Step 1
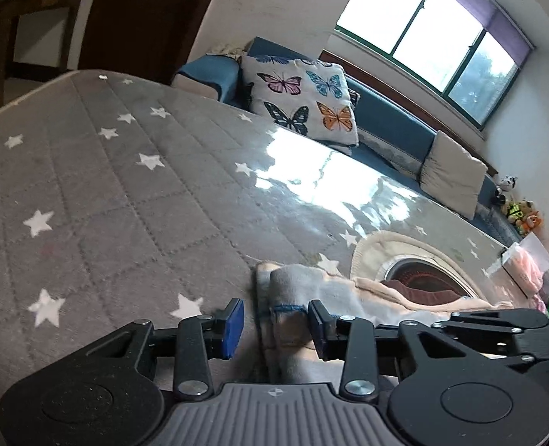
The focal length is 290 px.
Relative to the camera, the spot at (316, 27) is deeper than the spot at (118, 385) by 1393 mm.
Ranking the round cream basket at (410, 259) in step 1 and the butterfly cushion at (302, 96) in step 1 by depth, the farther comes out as the butterfly cushion.
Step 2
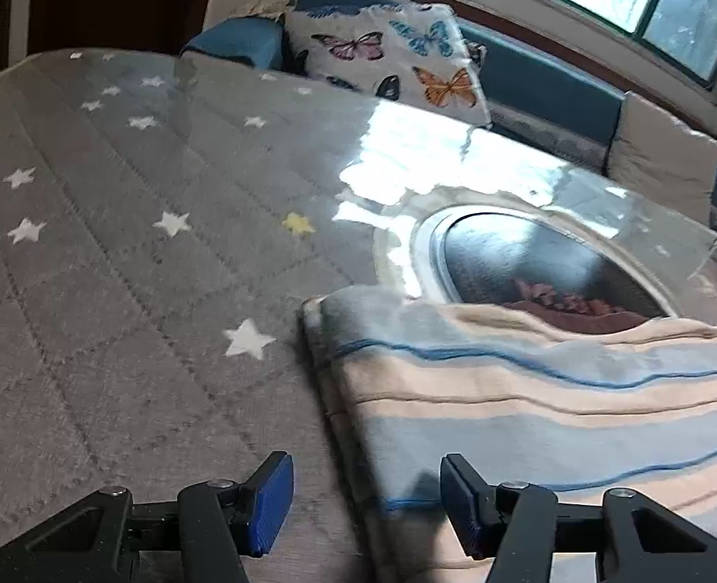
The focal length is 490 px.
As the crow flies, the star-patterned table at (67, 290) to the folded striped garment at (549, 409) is 236 mm.
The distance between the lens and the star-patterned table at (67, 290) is 206 mm.
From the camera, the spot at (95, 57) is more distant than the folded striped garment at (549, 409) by 263 mm.
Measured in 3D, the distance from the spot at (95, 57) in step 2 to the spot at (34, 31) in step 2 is 1809 mm.
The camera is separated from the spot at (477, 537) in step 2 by 101 mm.
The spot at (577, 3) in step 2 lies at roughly 2174 mm from the camera.
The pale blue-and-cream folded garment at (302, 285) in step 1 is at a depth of 180 mm.
